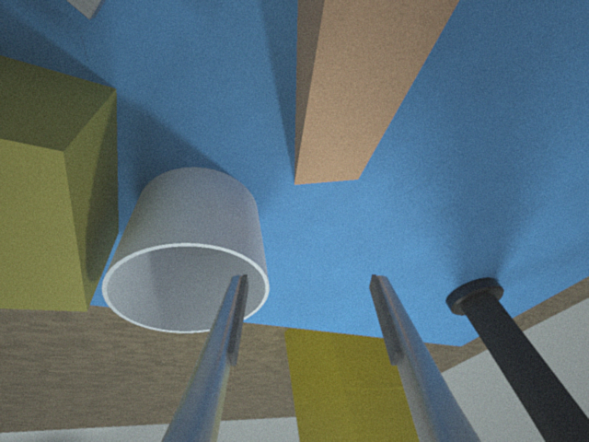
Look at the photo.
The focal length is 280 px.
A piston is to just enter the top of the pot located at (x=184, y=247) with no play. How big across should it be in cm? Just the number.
11.1
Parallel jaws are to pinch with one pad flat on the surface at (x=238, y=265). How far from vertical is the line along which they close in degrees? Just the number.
88
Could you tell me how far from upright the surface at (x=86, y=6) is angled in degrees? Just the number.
90
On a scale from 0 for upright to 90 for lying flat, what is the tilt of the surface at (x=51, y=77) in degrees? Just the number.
0
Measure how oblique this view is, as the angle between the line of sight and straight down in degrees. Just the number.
44
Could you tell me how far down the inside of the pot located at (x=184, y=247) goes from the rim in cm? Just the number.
8.4
